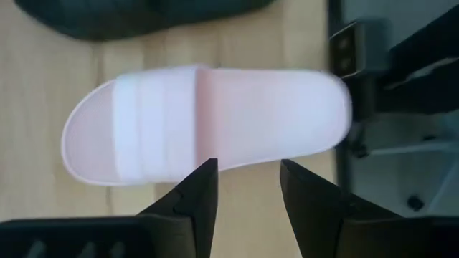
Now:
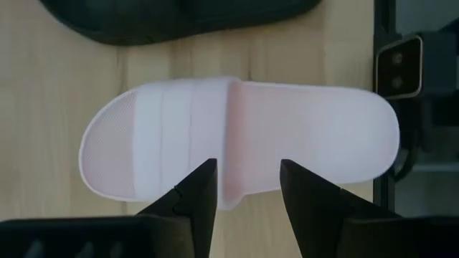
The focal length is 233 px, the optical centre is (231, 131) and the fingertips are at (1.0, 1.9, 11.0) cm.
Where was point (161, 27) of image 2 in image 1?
[134, 22]
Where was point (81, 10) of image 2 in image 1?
[56, 9]
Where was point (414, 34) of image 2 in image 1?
[350, 23]
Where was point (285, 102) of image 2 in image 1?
[251, 85]
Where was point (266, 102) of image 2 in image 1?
[234, 86]
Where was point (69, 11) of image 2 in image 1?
[44, 10]
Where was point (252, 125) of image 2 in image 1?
[222, 106]
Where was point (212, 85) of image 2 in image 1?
[181, 73]
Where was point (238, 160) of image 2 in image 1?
[211, 138]
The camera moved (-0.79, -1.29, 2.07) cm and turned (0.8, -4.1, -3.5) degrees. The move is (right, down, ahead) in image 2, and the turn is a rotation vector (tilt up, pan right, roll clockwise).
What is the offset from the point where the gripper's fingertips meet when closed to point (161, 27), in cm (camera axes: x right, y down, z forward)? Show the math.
Match in image 1: (134, 22)
Lens distortion: small
Corrected for the turn = (134, 22) rotated by (-0.8, 4.1, 3.5) degrees = (160, 24)
Shift in y = 24 - 27 = -3 px, too small to triangulate
Estimated depth ≈ 17.8 cm
Right of the camera = (x - centre x) * depth / focal length = (161 - 231) * 17.8 / 233 = -5.3 cm
Down from the camera = (y - centre y) * depth / focal length = (27 - 131) * 17.8 / 233 = -7.9 cm
From the fingertips = (right, down, depth) - fingertips = (-5.3, -7.9, 17.8) - (1.0, 1.9, 11.0) = (-6.3, -9.8, 6.8) cm
Between the fingers? no
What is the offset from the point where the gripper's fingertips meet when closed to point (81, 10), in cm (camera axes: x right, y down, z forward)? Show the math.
Match in image 1: (56, 9)
Lens distortion: small
Corrected for the turn = (56, 9) rotated by (-0.8, 4.1, 3.5) degrees = (89, 9)
Shift in x = 89 - 81 = 8 px, too small to triangulate
Estimated depth ≈ 17.9 cm
Right of the camera ≈ -11.7 cm
Down from the camera ≈ -9.4 cm
From the fingertips = (right, down, depth) - fingertips = (-11.7, -9.4, 17.9) - (1.0, 1.9, 11.0) = (-12.7, -11.3, 6.9) cm
Between the fingers? no
